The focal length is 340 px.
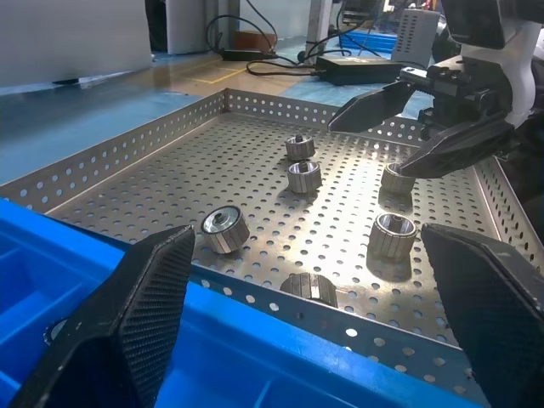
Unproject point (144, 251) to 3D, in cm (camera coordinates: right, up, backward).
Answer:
(-3.0, -1.0, -7.9)

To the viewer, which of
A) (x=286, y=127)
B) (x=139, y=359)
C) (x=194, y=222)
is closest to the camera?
(x=139, y=359)

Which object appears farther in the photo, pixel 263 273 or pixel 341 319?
pixel 263 273

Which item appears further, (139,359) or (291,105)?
(291,105)

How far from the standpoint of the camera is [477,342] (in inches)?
2.98

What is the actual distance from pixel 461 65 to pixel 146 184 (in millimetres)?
307

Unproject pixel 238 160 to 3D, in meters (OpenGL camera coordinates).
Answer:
(-0.042, 0.060, -0.419)

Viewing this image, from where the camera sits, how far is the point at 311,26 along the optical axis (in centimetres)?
93.9

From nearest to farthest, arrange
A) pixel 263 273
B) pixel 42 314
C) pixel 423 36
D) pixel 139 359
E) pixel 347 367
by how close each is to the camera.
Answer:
pixel 139 359 < pixel 347 367 < pixel 42 314 < pixel 263 273 < pixel 423 36

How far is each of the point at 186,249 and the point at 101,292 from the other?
0.100 feet

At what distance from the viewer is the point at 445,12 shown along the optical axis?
223 millimetres

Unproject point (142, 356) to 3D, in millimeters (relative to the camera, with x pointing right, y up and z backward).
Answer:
(-26, -30, -66)

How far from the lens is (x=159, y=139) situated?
1.419ft

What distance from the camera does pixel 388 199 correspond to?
0.356 meters

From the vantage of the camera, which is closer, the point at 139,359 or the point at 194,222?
the point at 139,359

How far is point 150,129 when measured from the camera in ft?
1.366

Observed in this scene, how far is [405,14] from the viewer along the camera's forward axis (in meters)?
0.867

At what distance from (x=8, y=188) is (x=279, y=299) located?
245mm

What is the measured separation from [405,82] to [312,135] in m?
0.244

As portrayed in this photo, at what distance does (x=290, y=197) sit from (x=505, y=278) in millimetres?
289

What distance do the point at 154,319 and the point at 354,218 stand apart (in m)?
0.276

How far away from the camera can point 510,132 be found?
20.6 cm

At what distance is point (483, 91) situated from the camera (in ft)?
0.710
